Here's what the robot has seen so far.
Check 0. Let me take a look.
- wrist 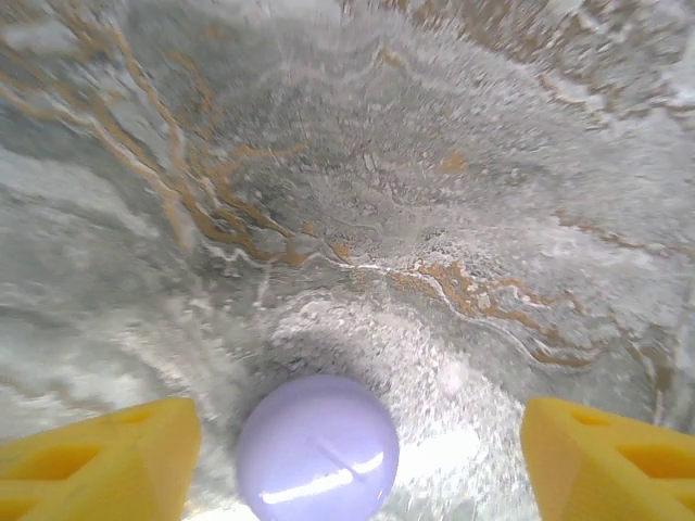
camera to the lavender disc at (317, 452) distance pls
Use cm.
12.2 cm
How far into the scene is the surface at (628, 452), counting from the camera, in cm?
6.9 cm
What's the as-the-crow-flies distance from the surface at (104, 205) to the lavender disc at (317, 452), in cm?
9.2 cm
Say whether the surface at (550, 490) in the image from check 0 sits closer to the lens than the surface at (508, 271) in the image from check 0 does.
yes
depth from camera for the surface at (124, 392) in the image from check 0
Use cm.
12.4 cm
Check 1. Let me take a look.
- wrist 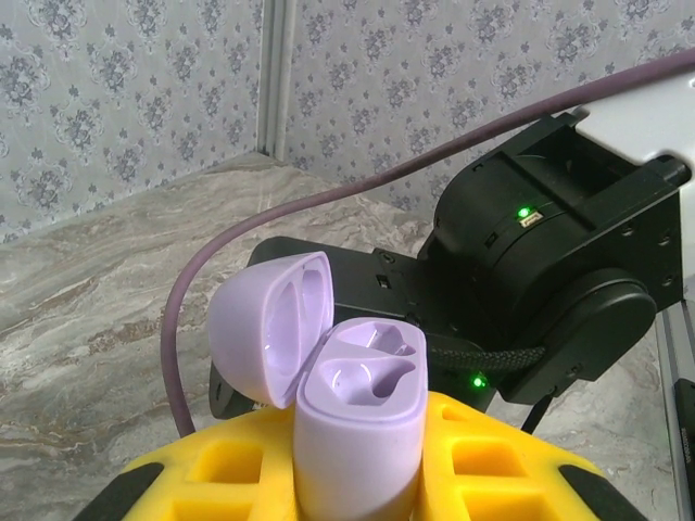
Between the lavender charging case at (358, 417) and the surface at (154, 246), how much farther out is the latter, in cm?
46.8 cm
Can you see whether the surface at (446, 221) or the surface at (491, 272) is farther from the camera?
the surface at (446, 221)
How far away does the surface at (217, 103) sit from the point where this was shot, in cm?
72.9 cm
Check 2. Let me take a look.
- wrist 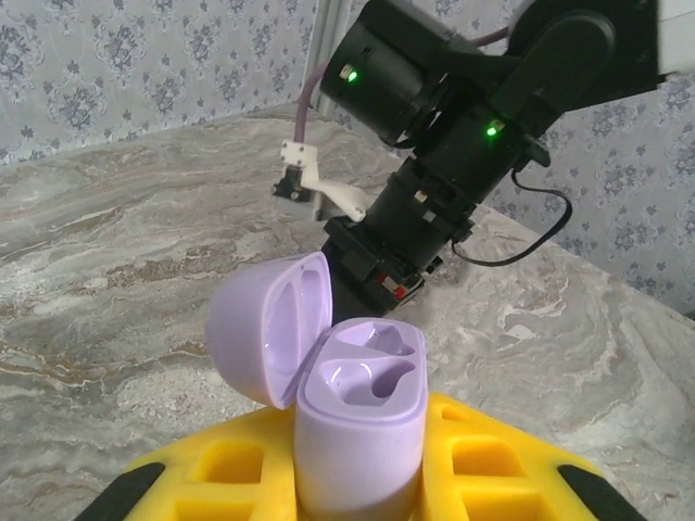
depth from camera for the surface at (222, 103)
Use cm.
66.4 cm
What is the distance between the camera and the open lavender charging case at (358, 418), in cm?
5.9 cm
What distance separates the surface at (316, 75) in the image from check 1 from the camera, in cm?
77.8 cm
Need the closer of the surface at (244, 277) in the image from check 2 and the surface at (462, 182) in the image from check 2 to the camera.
the surface at (244, 277) in the image from check 2
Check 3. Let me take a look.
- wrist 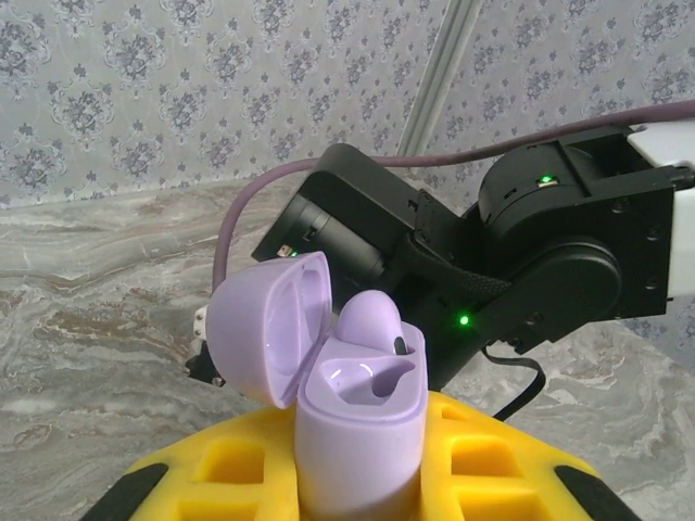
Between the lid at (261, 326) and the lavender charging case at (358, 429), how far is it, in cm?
2.0 cm
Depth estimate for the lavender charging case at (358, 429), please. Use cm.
5.8 cm
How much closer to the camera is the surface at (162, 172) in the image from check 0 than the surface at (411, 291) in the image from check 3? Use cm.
8.6 cm
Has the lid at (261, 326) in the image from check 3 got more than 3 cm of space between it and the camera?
yes
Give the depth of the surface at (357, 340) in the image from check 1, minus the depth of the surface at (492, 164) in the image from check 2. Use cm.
-15.9 cm
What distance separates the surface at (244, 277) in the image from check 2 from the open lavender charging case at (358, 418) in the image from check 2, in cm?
2.9 cm
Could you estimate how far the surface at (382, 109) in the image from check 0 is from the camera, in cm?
13.6 cm
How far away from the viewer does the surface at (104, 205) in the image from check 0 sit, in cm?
11.8 cm
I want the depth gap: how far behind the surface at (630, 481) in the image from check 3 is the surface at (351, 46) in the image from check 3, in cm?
26.6 cm
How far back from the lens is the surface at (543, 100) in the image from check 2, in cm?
21.1 cm
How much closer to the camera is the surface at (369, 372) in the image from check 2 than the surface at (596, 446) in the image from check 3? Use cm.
35.5 cm
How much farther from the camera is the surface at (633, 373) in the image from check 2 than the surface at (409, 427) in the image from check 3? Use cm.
38.1 cm
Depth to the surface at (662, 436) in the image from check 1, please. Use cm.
41.7 cm
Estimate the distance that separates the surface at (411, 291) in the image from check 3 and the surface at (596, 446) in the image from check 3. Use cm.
36.0 cm
